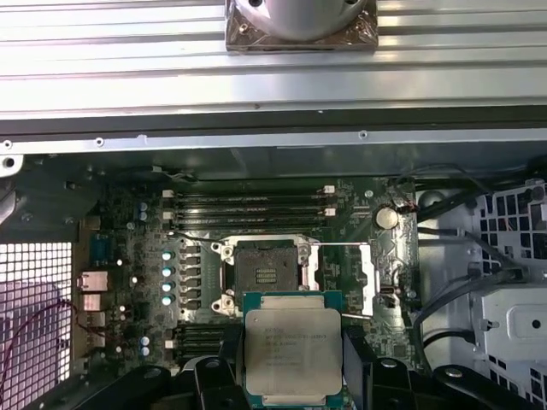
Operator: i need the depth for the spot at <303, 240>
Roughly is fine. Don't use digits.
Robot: thirty-two centimetres
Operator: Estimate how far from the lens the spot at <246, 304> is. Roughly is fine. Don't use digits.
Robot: fifteen centimetres
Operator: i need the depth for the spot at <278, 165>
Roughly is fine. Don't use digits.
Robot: twenty-eight centimetres
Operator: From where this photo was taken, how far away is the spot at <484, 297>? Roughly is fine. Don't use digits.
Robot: twenty-three centimetres
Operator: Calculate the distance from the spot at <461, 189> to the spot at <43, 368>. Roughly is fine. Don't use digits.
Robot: thirty-nine centimetres
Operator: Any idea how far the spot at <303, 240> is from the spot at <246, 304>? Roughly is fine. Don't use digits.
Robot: seventeen centimetres
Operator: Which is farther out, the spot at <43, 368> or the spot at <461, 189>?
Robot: the spot at <461, 189>
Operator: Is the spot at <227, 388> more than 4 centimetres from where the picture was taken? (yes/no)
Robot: yes
